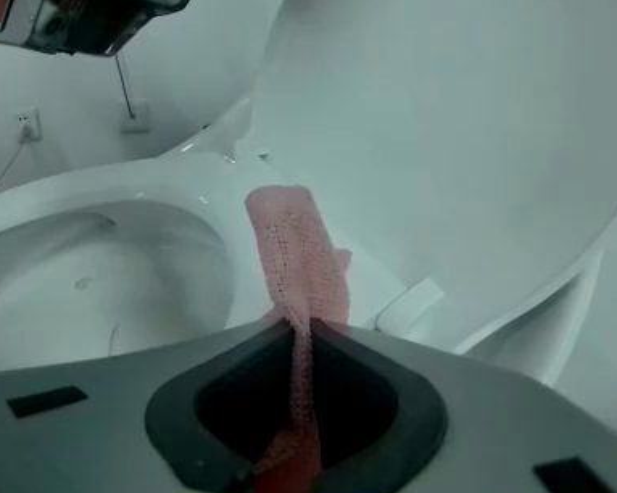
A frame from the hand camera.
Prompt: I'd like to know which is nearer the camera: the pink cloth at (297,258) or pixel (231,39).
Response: The nearer one is the pink cloth at (297,258).

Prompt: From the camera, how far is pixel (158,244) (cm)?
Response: About 28.3cm.

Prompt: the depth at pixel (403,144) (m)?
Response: 0.151m or so.

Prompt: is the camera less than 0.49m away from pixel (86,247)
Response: Yes.

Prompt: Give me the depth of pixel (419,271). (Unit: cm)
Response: It's about 14.4cm away.

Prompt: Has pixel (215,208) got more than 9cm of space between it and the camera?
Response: Yes.

